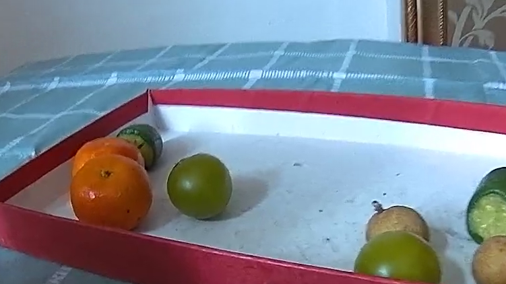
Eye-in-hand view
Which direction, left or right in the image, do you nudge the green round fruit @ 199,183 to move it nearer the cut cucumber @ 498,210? Right
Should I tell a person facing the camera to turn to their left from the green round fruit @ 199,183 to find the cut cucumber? Yes
